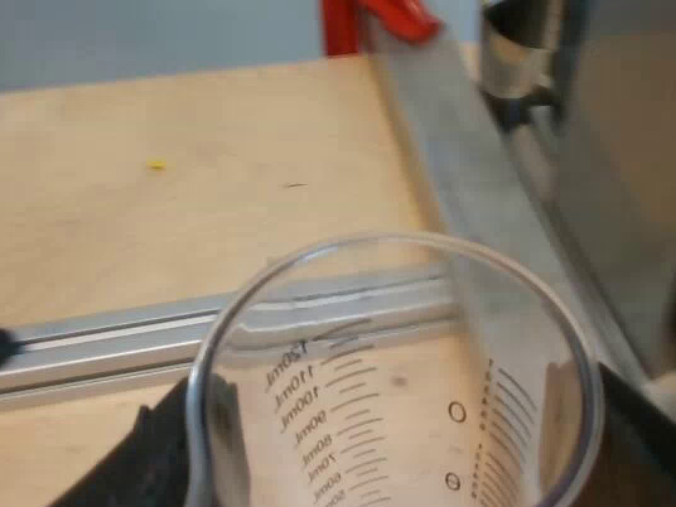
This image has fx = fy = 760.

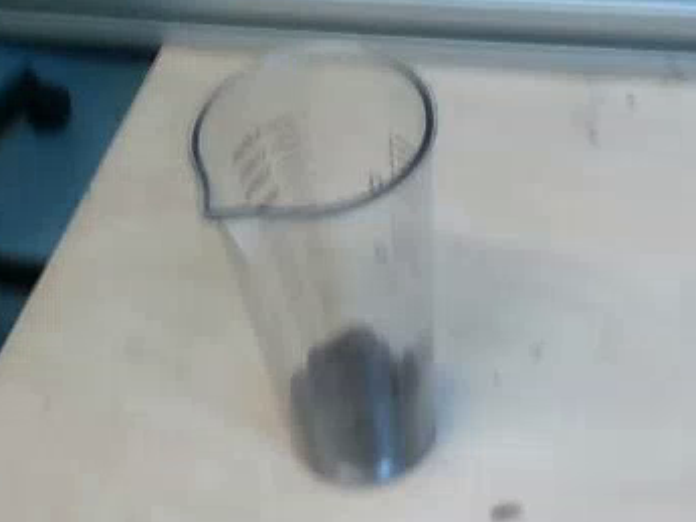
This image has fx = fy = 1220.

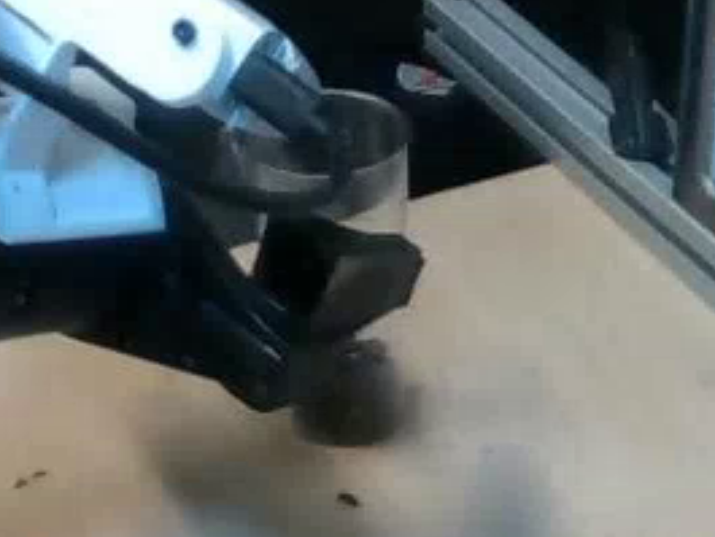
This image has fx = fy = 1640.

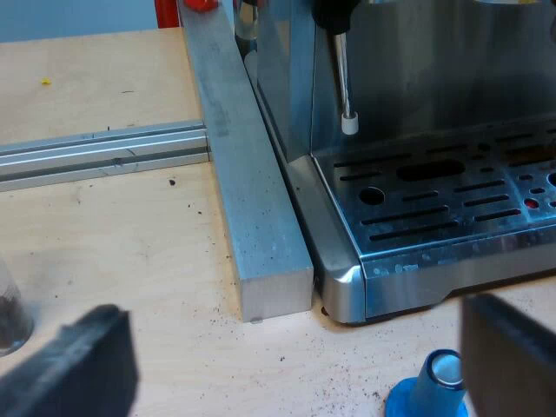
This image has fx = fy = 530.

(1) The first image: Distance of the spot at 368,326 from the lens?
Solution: 12.7 cm
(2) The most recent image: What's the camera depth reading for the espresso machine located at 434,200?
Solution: 38.4 cm
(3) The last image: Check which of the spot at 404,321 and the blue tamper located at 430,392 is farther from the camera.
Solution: the spot at 404,321
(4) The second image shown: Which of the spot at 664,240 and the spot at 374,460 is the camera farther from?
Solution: the spot at 664,240
